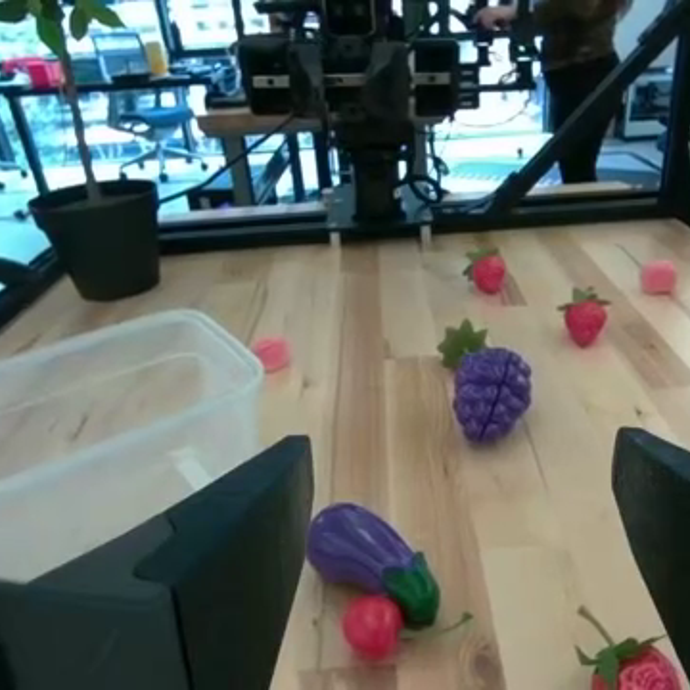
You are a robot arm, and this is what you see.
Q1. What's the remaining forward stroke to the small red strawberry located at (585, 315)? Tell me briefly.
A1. About 37.2cm along the axis.

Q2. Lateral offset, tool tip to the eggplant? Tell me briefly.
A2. Something like 2.9cm left.

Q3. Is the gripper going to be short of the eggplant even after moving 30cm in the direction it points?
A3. No

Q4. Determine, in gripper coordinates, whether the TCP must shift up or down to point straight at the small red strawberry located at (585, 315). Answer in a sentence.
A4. Go down.

